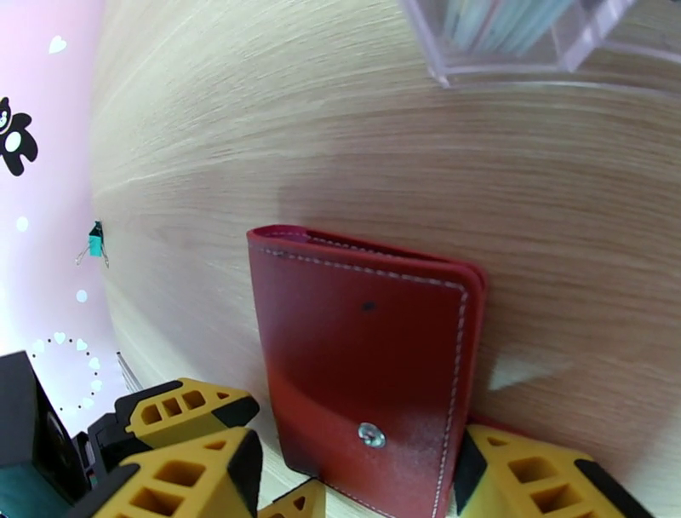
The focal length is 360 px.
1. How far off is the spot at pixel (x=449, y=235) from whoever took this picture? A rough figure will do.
About 0.08 m from the camera.
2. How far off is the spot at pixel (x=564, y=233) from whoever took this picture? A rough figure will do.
About 0.07 m from the camera.
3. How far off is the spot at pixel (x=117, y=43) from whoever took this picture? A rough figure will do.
About 0.25 m from the camera.
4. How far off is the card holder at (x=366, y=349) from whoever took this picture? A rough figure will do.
About 0.09 m from the camera.
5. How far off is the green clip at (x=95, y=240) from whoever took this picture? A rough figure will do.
About 0.38 m from the camera.
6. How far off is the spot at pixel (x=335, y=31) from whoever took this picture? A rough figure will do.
About 0.09 m from the camera.
